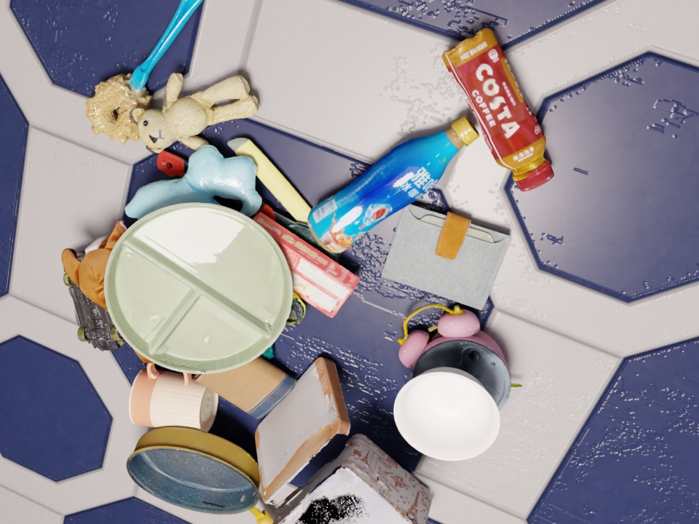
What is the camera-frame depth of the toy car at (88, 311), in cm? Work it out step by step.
Edge pixels: (65, 270), (109, 351)
Real size across the view ≈ 13.3 cm
Size in pixels = sqrt((109 - 65)^2 + (351 - 270)^2) = 92 px
Focal length ≈ 670 px
Distance from the camera = focal length * real size / size in pixels = 670 * 13.3 / 92 = 96.9 cm
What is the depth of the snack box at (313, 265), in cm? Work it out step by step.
Edge pixels: (253, 218), (355, 287)
Real size across the view ≈ 15.7 cm
Size in pixels = sqrt((355 - 253)^2 + (287 - 218)^2) = 123 px
Distance from the camera = focal length * real size / size in pixels = 670 * 15.7 / 123 = 85.5 cm
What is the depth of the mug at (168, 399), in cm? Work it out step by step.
Edge pixels: (129, 395), (217, 407)
Real size across the view ≈ 12.7 cm
Size in pixels = sqrt((217 - 129)^2 + (407 - 395)^2) = 89 px
Distance from the camera = focal length * real size / size in pixels = 670 * 12.7 / 89 = 95.6 cm
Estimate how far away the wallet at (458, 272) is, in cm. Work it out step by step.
Edge pixels: (392, 239), (497, 273)
Real size across the view ≈ 13.2 cm
Size in pixels = sqrt((497 - 392)^2 + (273 - 239)^2) = 110 px
Distance from the camera = focal length * real size / size in pixels = 670 * 13.2 / 110 = 80.4 cm
